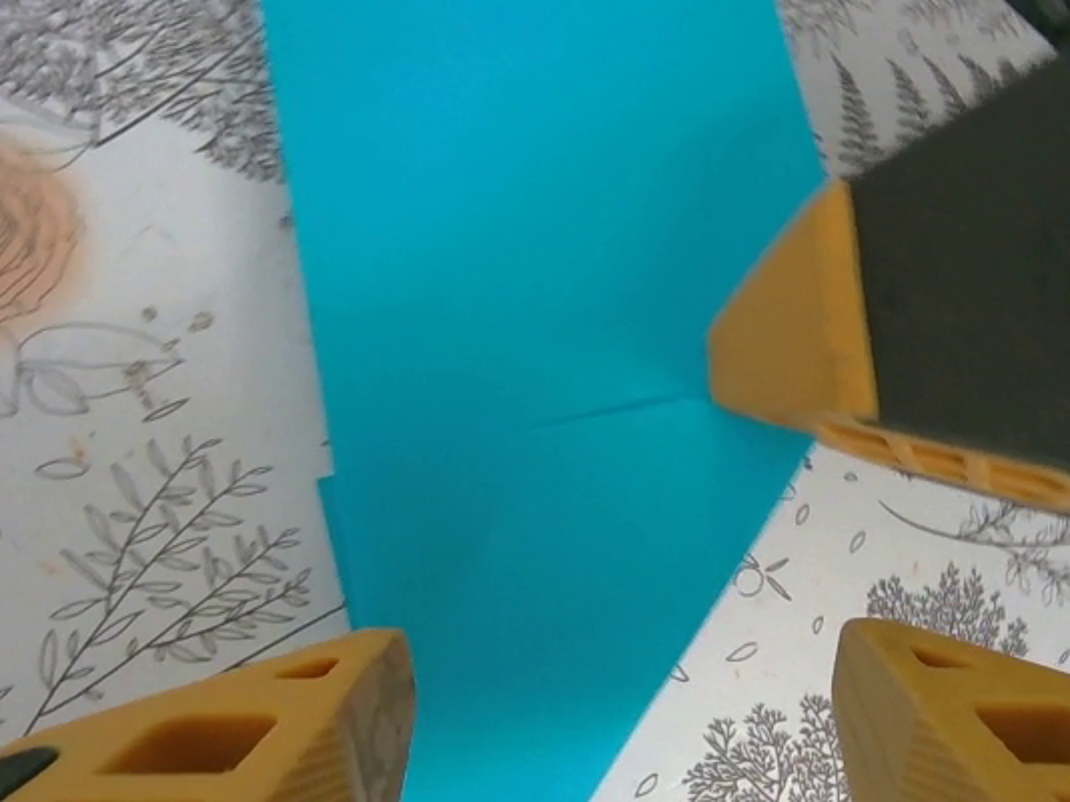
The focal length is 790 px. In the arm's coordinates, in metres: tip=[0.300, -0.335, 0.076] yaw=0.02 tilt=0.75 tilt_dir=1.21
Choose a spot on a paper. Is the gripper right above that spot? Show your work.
Paper: pixel (533, 289)
Going straight down, the gripper lands at: (535, 633)
Gap right in the picture ≈ -0.002 m
Gap up in the picture ≈ 0.062 m
Picture right, in the arm's axes = (cos(yaw), sin(yaw)) = (cos(0.02), sin(0.02)) = (1.000, 0.020)
Picture up, in the arm's axes = (-sin(yaw), cos(yaw)) = (-0.020, 1.000)
Move = gap right * picture right + gap up * picture up = -0.002 * (1.000, 0.020) + 0.062 * (-0.020, 1.000) = (-0.003, 0.062) m
Target = tip + move = (0.300, -0.335) + (-0.003, 0.062) = (0.297, -0.273) m
Distance to move = sqrt((-0.003)^2 + 0.062^2) = 0.062 m
Lined up (within 0.02 m)? 0.062 >= 0.02, so no
